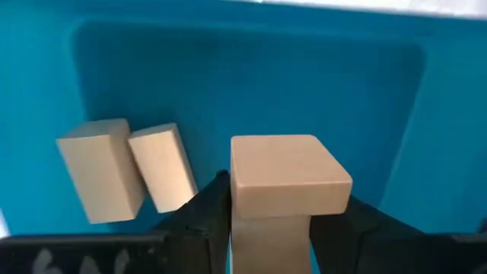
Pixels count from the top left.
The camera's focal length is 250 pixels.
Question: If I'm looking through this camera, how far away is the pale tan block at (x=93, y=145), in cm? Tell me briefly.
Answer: From the lens, the pale tan block at (x=93, y=145) is about 13.7 centimeters away.

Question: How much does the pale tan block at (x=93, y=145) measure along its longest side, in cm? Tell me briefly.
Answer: The length of the pale tan block at (x=93, y=145) is about 6.3 centimeters.

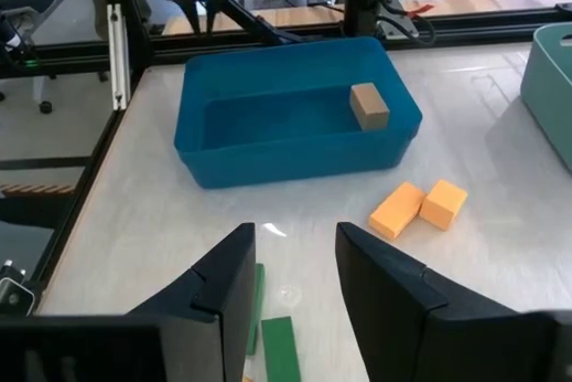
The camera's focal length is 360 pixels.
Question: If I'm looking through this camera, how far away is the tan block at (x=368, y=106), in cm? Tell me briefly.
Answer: From the lens, the tan block at (x=368, y=106) is about 43.0 centimeters away.

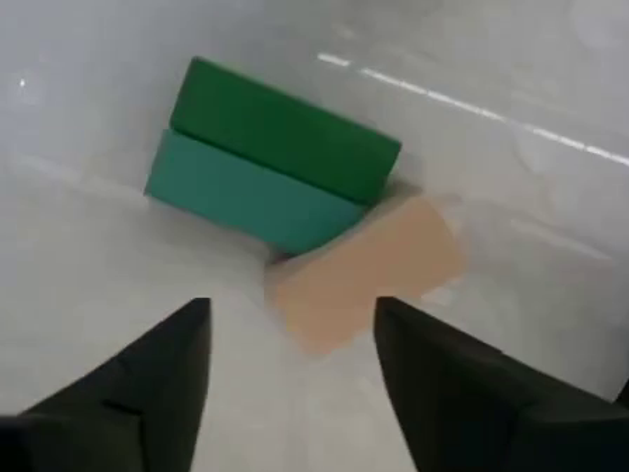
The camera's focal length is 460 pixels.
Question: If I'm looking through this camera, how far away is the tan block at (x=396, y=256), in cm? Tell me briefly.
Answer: From the lens, the tan block at (x=396, y=256) is about 15.2 centimeters away.

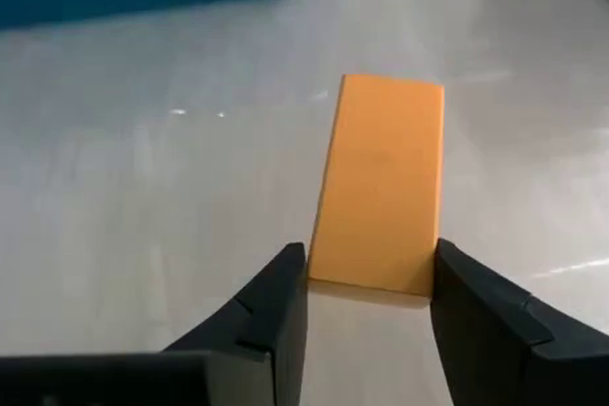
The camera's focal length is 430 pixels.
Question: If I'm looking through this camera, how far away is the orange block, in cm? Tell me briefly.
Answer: From the lens, the orange block is about 10.0 centimeters away.

